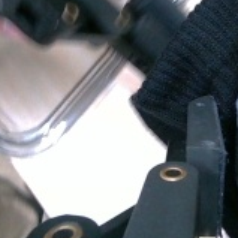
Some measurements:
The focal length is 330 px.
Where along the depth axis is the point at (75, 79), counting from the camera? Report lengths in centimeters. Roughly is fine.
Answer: Roughly 19 cm
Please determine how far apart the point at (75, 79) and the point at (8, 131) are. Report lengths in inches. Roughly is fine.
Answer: Roughly 2 in
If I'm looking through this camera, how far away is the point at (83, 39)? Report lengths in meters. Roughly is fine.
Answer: Roughly 0.12 m
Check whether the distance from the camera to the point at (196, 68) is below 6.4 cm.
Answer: No
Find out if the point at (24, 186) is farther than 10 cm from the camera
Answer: Yes
